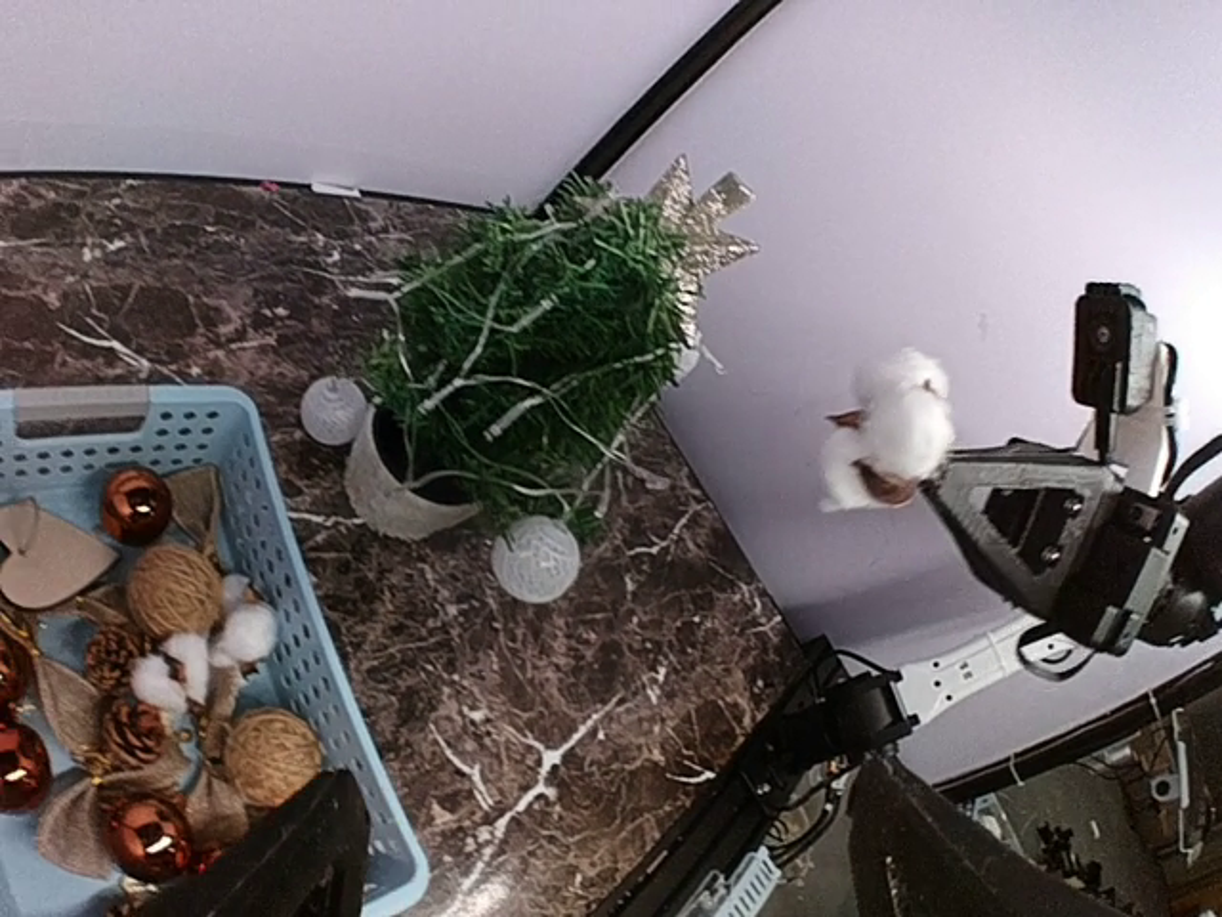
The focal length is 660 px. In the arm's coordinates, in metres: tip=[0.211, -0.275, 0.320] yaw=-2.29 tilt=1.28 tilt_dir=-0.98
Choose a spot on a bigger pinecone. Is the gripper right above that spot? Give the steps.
Bigger pinecone: pixel (117, 648)
Going straight down, the gripper lands at: (226, 872)
Error right in the picture: about -0.091 m
Error up in the picture: about 0.088 m
Picture right, in the arm's axes = (cos(yaw), sin(yaw)) = (cos(-2.29), sin(-2.29)) = (-0.659, -0.752)
Picture up, in the arm's axes = (-sin(yaw), cos(yaw)) = (0.752, -0.659)
Move = error right * picture right + error up * picture up = -0.091 * (-0.659, -0.752) + 0.088 * (0.752, -0.659) = (0.126, 0.010) m
Target = tip + move = (0.211, -0.275) + (0.126, 0.010) = (0.337, -0.265) m
Length of the move = sqrt(0.126^2 + 0.010^2) = 0.126 m
Lined up (within 0.02 m)? 0.126 >= 0.02, so no
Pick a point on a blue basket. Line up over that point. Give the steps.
Blue basket: pixel (180, 428)
Going straight down, the gripper lands at: (226, 872)
Error right in the picture: about -0.109 m
Error up in the picture: about 0.217 m
Picture right, in the arm's axes = (cos(yaw), sin(yaw)) = (cos(-2.29), sin(-2.29)) = (-0.659, -0.752)
Picture up, in the arm's axes = (-sin(yaw), cos(yaw)) = (0.752, -0.659)
Move = error right * picture right + error up * picture up = -0.109 * (-0.659, -0.752) + 0.217 * (0.752, -0.659) = (0.235, -0.061) m
Target = tip + move = (0.211, -0.275) + (0.235, -0.061) = (0.446, -0.336) m
Length of the move = sqrt(0.235^2 + (-0.061)^2) = 0.243 m
Already lined up (within 0.02 m)? 0.243 >= 0.02, so no
